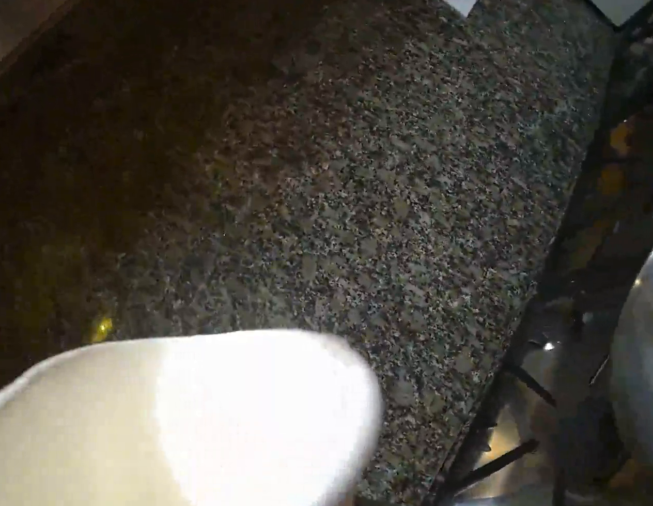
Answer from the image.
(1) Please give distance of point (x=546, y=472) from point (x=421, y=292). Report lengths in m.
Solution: ~0.255m
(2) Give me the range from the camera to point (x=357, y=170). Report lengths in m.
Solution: ~0.621m
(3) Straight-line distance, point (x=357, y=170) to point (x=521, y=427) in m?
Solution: ~0.329m
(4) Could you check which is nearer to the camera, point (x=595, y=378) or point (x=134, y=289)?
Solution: point (x=595, y=378)
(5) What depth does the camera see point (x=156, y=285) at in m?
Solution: ~0.484m
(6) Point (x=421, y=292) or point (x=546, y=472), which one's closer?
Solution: point (x=546, y=472)
